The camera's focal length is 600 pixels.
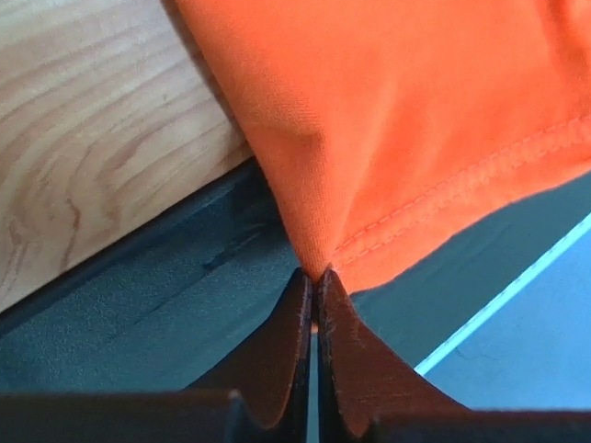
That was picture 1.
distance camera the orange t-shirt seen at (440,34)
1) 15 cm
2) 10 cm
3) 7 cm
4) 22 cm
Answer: 1
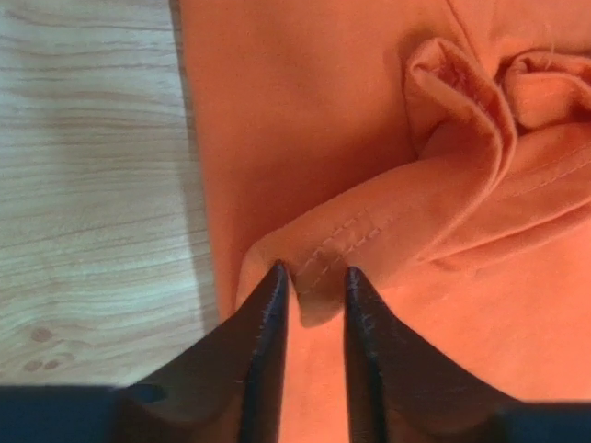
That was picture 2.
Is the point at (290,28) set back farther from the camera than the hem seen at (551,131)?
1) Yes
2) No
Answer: 2
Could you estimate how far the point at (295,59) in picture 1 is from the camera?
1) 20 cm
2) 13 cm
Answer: 2
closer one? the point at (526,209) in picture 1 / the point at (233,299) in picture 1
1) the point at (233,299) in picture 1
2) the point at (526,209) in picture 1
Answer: 1
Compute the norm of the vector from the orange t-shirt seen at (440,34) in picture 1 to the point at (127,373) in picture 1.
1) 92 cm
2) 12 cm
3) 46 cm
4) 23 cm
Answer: 2
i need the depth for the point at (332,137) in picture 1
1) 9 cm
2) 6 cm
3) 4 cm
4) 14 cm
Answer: 4
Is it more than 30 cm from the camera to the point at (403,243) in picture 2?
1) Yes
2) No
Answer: 2
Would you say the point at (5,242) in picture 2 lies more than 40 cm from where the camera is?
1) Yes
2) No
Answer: 2
